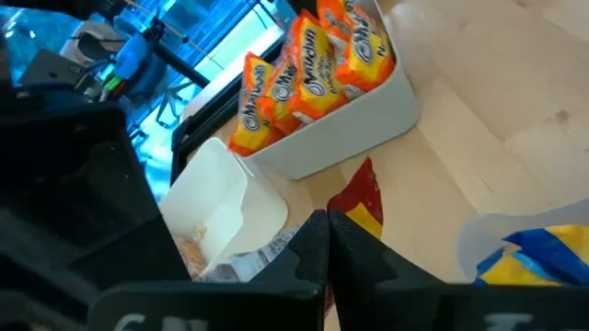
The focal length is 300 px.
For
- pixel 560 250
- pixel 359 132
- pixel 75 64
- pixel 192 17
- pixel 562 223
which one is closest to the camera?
pixel 560 250

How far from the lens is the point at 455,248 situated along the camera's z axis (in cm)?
23.6

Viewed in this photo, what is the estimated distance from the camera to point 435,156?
278mm

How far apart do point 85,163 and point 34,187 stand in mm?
14

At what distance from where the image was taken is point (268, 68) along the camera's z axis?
1.166 feet

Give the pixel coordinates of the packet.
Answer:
(359, 188)

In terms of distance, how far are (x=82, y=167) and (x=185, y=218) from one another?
0.366 metres

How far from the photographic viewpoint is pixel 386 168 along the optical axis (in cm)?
30.5

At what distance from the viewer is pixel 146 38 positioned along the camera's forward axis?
1723mm

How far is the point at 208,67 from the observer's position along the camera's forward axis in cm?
253.9

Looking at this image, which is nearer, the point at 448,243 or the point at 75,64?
the point at 448,243

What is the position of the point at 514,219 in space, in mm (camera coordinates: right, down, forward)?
(162, 38, 219)

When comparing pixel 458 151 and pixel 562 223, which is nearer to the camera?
pixel 562 223

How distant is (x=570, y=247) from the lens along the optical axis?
125 millimetres

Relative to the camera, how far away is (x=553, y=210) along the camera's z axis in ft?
0.681

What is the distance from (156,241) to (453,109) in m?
0.288

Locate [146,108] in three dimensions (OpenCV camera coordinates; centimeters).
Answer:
(-153.0, -61.4, 301.8)
